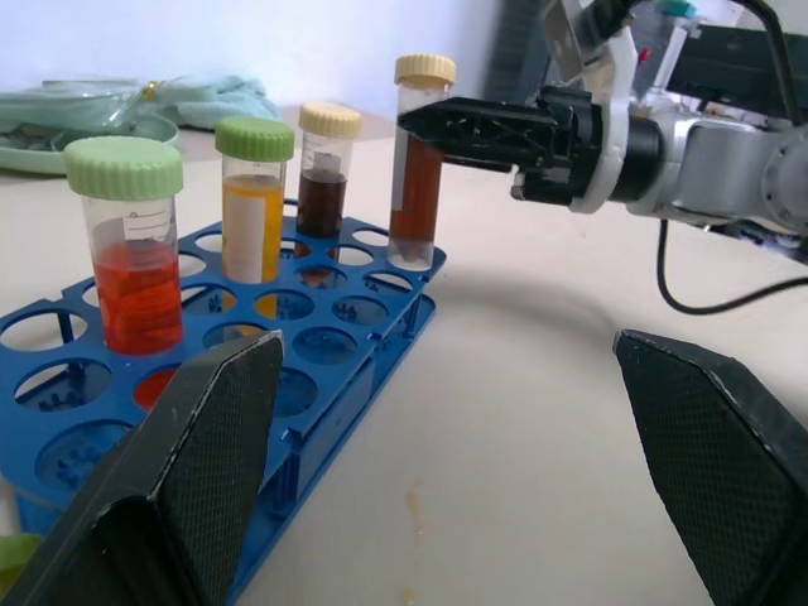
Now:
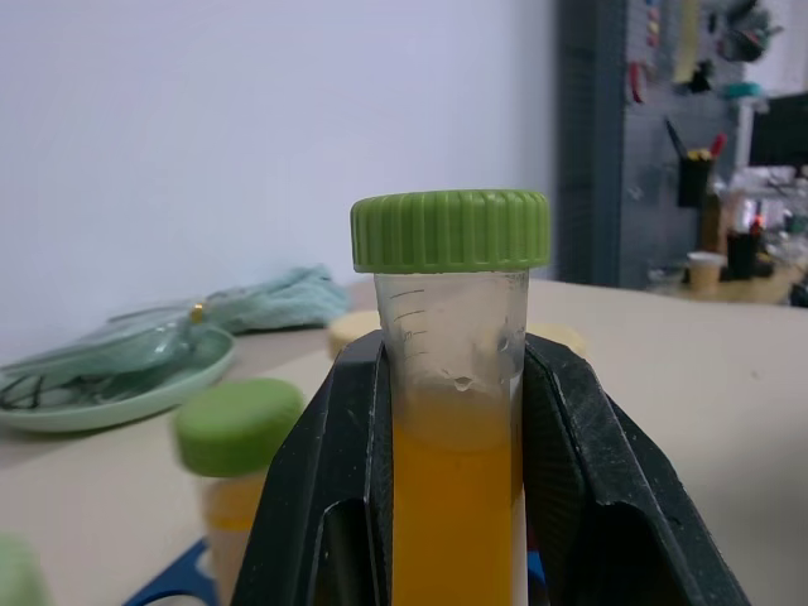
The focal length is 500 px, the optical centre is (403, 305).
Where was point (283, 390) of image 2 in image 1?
[281, 123]
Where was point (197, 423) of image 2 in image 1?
[233, 127]
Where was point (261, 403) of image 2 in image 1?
[270, 125]
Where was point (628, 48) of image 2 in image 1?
out of view
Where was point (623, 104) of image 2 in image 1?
out of view
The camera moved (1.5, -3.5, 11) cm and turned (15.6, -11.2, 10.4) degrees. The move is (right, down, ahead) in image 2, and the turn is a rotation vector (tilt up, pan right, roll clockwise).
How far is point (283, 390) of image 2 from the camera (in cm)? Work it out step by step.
Same point in image 1: (281, 123)
Lens distortion: small
With the camera's turn undone = (281, 123) rotated by (-15.6, 11.2, -10.4) degrees = (368, 283)
Shift in y = 283 − 390 = -107 px
Pixels from centre = 283 − 305 = -22 px
Depth = (focal length × move down − pixels from centre × move ahead) / shift = (500 × (-3.5) − (-22) × 11) / (-107) = (-1750 − (-242)) / (-107) = -1508 / (-107) = 14.1 cm
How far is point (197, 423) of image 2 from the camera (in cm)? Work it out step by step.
Same point in image 1: (233, 127)
Lens distortion: small
With the camera's turn undone = (233, 127) rotated by (-15.6, 11.2, -10.4) degrees = (327, 296)
Shift in x = 327 − 197 = 130 px
Pixels from centre = 327 − 403 = -76 px
Depth = (focal length × move right − pixels from centre × move ahead) / shift = (500 × 1.5 − (-76) × 11) / 130 = (750 − (-836)) / 130 = 1586 / 130 = 12.2 cm
